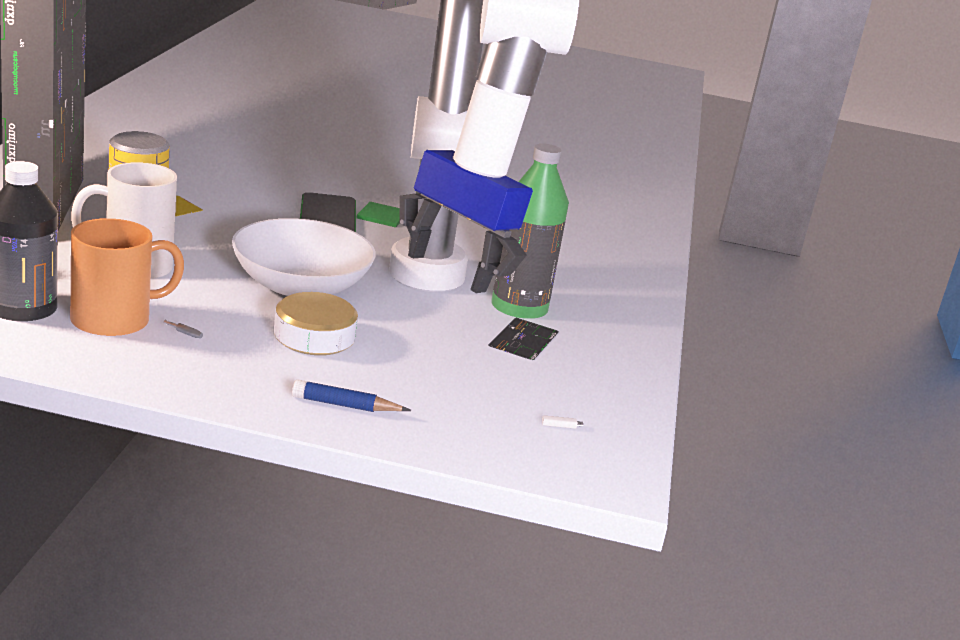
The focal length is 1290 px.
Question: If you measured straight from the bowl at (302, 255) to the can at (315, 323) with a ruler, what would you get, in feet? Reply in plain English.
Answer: Measured in 3D, the distance from the bowl at (302, 255) to the can at (315, 323) is 0.7 feet.

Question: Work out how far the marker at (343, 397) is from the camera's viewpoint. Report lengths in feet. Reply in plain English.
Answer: The z-distance from the camera to the marker at (343, 397) is 4.0 feet.

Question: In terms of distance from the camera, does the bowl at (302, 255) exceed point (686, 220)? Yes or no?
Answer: No

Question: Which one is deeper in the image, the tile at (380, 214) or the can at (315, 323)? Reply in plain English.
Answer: Checking the can at (315, 323) against the tile at (380, 214), the farther from the camera turns out to be the tile.

